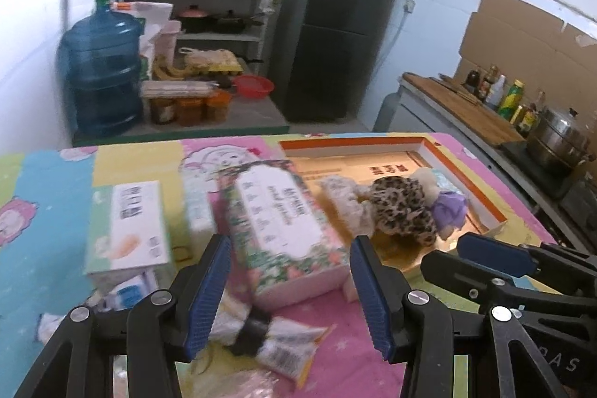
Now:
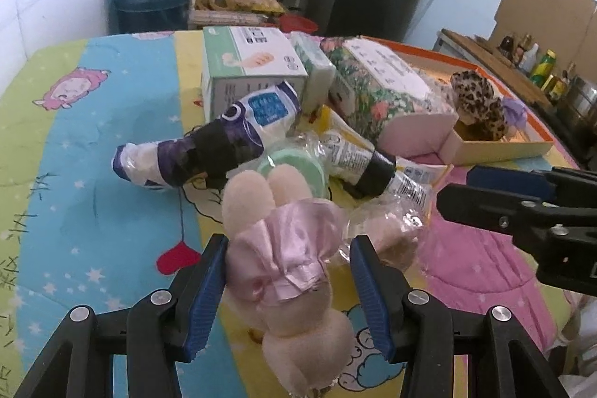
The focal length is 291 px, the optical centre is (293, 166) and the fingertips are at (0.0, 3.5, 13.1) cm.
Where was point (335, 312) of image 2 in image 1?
out of view
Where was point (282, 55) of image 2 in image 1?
[149, 236]
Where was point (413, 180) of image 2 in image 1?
[286, 345]
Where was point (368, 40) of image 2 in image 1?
[268, 167]
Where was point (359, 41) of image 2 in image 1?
[255, 171]
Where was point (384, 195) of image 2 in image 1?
[253, 363]
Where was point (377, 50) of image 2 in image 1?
[271, 186]
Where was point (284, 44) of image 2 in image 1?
[154, 218]
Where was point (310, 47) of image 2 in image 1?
[194, 199]
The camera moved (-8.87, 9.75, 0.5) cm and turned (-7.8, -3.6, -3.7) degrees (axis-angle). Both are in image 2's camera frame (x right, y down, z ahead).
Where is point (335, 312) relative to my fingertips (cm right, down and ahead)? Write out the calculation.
Same point in image 1: out of view, so can't triangulate
Depth by eye ≈ 11.4 cm
Right of the camera ≈ 1.8 cm
Down from the camera ≈ 6.3 cm
Offset = (right, down, depth) - fingertips = (1.8, 6.3, 11.4) - (0.0, 3.5, 13.1) = (1.8, 2.8, -1.7) cm
Between the fingers? no
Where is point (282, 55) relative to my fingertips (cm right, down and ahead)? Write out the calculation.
Same point in image 1: (149, 236)
Lens distortion: too large to triangulate
Depth by eye ≈ 19.8 cm
Right of the camera ≈ -0.8 cm
Down from the camera ≈ -7.9 cm
Offset = (right, down, depth) - fingertips = (-0.8, -7.9, 19.8) - (0.0, 3.5, 13.1) = (-0.8, -11.4, 6.7) cm
Between the fingers? no
